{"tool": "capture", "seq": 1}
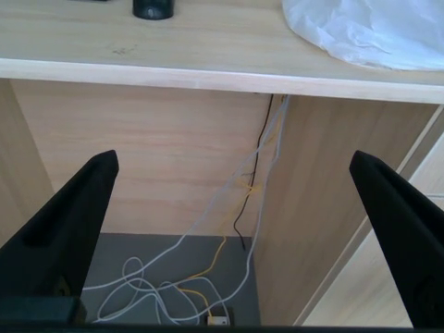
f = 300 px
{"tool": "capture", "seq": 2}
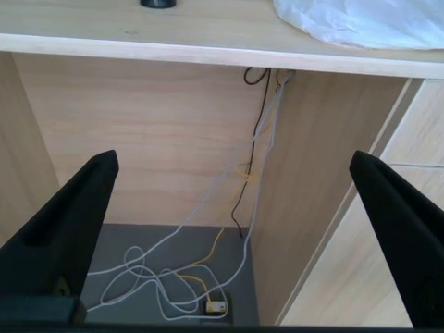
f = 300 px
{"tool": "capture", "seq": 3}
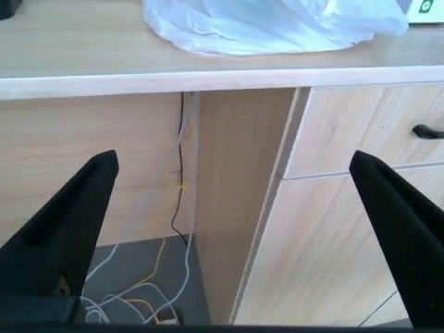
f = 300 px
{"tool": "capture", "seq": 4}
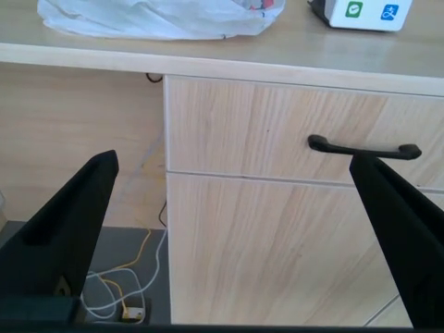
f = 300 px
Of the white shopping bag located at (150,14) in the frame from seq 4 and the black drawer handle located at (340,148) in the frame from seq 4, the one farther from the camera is the black drawer handle.
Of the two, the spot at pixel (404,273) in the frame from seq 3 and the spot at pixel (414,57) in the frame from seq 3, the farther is the spot at pixel (414,57) in the frame from seq 3.
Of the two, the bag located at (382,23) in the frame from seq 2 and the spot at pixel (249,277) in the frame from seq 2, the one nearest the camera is the bag located at (382,23) in the frame from seq 2.
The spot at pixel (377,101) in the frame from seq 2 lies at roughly 454 millimetres from the camera.
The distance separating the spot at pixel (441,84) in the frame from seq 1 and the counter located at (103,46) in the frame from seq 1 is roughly 323 millimetres.
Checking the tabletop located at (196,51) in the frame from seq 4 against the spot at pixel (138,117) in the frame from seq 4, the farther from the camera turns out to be the spot at pixel (138,117) in the frame from seq 4.
